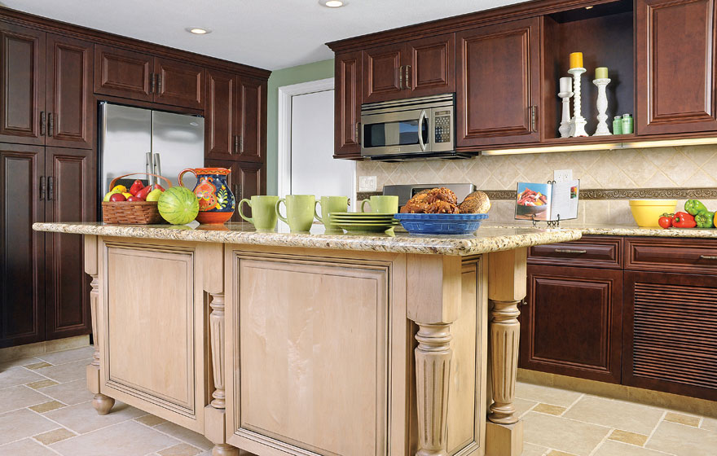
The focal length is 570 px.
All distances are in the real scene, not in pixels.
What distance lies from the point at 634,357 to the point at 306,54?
348 centimetres

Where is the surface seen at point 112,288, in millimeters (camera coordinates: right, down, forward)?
(-1117, 276, 2600)

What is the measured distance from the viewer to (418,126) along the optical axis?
4.05 m

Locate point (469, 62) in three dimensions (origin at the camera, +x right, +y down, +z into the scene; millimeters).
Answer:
(752, -1121, 3867)

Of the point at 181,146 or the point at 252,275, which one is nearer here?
the point at 252,275

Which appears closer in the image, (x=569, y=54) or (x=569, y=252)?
(x=569, y=252)

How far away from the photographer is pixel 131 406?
2832 millimetres

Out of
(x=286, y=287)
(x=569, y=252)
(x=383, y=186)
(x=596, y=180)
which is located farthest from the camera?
(x=383, y=186)

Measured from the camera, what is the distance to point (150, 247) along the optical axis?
2.40 metres

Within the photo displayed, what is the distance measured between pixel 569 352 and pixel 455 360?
5.24ft

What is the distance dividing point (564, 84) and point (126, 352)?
3005 millimetres

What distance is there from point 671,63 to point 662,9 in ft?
1.03

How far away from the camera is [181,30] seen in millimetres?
4219

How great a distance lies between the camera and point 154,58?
4590 mm

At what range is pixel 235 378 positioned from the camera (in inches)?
82.4

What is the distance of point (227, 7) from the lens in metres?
3.75

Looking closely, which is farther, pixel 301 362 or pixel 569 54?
pixel 569 54

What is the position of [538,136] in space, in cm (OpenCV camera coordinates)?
(114, -58, 362)

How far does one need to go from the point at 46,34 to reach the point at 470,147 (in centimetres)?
302

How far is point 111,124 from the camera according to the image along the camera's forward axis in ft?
14.0

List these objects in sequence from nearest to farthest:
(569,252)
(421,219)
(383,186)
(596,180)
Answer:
1. (421,219)
2. (569,252)
3. (596,180)
4. (383,186)

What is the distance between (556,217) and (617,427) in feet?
3.64

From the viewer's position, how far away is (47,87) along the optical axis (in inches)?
156
